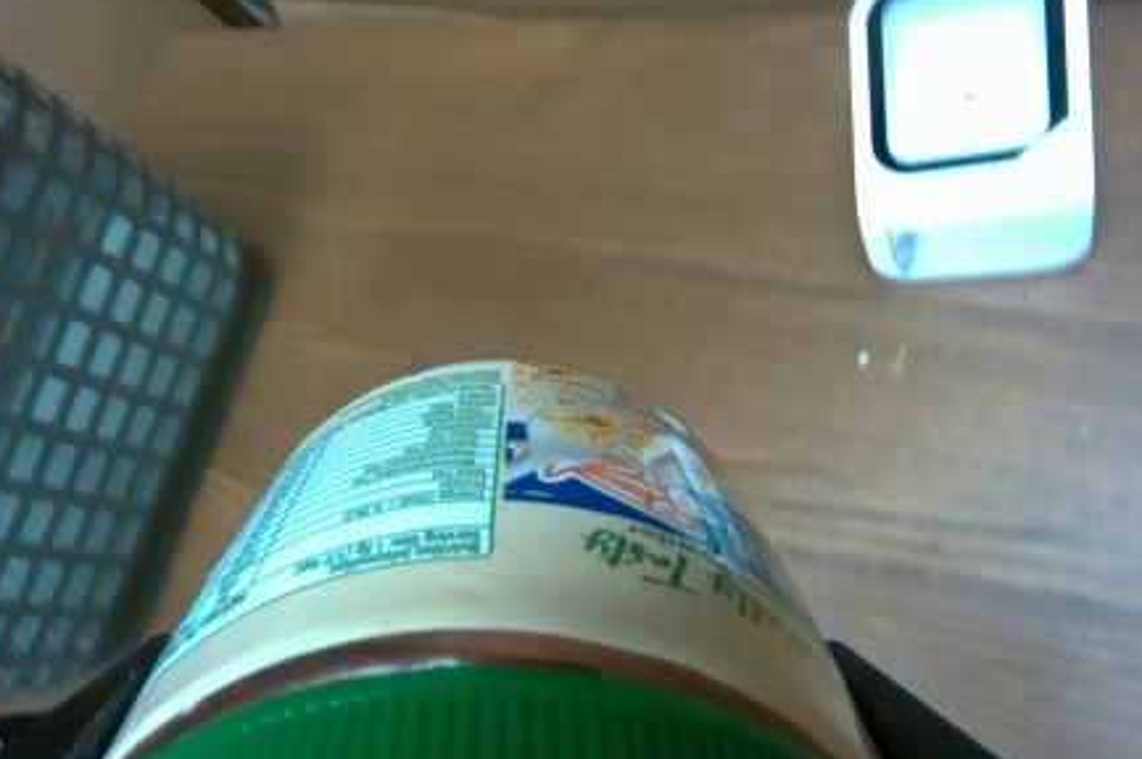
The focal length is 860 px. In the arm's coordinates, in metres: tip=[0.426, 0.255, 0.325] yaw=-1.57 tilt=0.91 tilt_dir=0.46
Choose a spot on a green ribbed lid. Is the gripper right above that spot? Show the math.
Green ribbed lid: at (454, 757)
Where the gripper would land: (508, 684)
Gap right in the picture ≈ 0.016 m (measured parallel to the ground, though from here the point appears left of the landing spot)
Gap up in the picture ≈ -0.005 m
Picture right, in the arm's axes = (cos(yaw), sin(yaw)) = (cos(-1.57), sin(-1.57)) = (0.001, -1.000)
Picture up, in the arm's axes = (-sin(yaw), cos(yaw)) = (1.000, 0.001)
Move = gap right × picture right + gap up × picture up = 0.016 × (0.001, -1.000) + (-0.005) × (1.000, 0.001) = (-0.005, -0.016) m
Goal = tip + move = (0.426, 0.255) + (-0.005, -0.016) = (0.421, 0.239) m
Distance to move = √((-0.005)² + (-0.016)²) = 0.017 m
Lined up (within 0.02 m)? 0.017 < 0.02, so yes
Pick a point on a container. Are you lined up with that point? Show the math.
Container: at (497, 654)
Where the gripper would land: (508, 684)
Gap right in the picture ≈ 0.016 m
Gap up in the picture ≈ 0.002 m
Picture right, in the arm's axes = (cos(yaw), sin(yaw)) = (cos(-1.57), sin(-1.57)) = (0.001, -1.000)
Picture up, in the arm's axes = (-sin(yaw), cos(yaw)) = (1.000, 0.001)
Move = gap right × picture right + gap up × picture up = 0.016 × (0.001, -1.000) + 0.002 × (1.000, 0.001) = (0.002, -0.016) m
Goal = tip + move = (0.426, 0.255) + (0.002, -0.016) = (0.428, 0.239) m
Distance to move = √(0.002² + (-0.016)²) = 0.016 m
Lined up (within 0.02 m)? 0.016 < 0.02, so yes
